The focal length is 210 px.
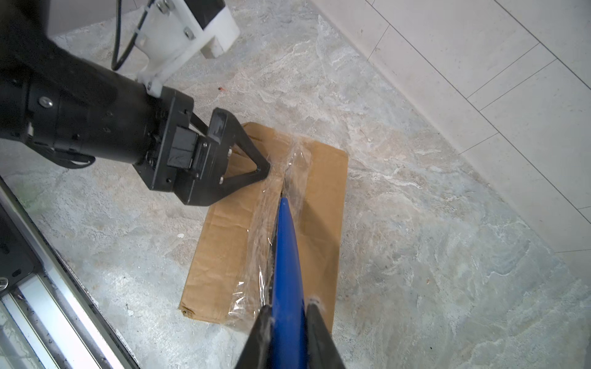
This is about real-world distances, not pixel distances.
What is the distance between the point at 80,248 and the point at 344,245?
1.313 feet

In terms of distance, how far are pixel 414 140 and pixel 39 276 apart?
2.292 feet

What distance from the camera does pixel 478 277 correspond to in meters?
0.416

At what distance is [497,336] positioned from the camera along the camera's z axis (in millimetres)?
386

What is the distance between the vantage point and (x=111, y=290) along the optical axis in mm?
282

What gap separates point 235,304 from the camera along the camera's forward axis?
16.6 cm

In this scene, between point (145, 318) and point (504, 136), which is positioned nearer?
point (145, 318)

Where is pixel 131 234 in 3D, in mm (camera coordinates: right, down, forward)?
(-226, 49, 307)

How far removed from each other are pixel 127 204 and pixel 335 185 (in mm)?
310

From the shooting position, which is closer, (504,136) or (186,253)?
(186,253)

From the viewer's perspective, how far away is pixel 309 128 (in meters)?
0.432

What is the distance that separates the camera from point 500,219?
1.556 feet

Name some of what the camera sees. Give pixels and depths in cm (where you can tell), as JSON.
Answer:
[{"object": "box", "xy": [220, 230], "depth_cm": 18.2}, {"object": "blue-handled cutter", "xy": [286, 252]}]

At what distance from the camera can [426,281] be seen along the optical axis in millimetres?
388

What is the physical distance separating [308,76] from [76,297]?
1.781ft

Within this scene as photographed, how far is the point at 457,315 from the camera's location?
382 millimetres

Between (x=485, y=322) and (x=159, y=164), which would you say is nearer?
(x=159, y=164)

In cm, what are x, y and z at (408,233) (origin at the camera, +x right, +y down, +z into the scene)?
(24.5, 6.4, 41.0)
